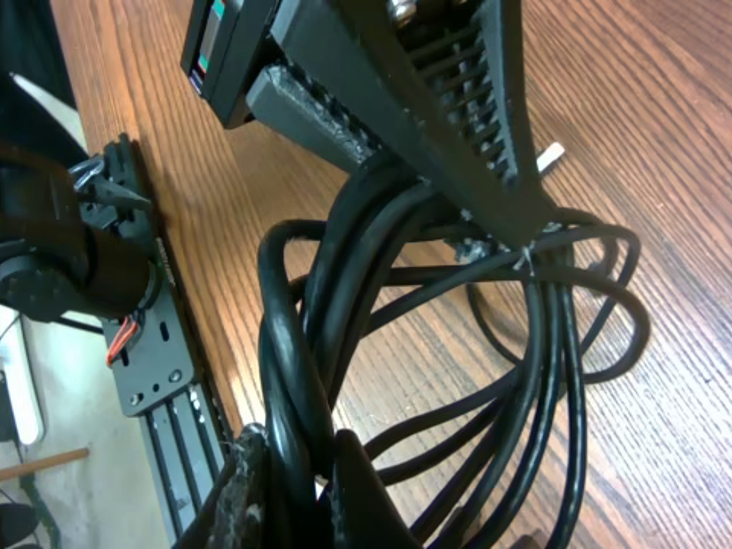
the point at (571, 35) depth (from camera): 335 millimetres
the point at (465, 176) depth value: 117 millimetres
camera distance difference the point at (136, 195) vs the point at (324, 73): 282 millimetres
3D dist the point at (339, 48) to the point at (363, 112): 15 millimetres
distance camera to the point at (339, 48): 103 millimetres
the point at (372, 61) camera distance: 102 millimetres
distance camera to the point at (363, 112): 113 millimetres
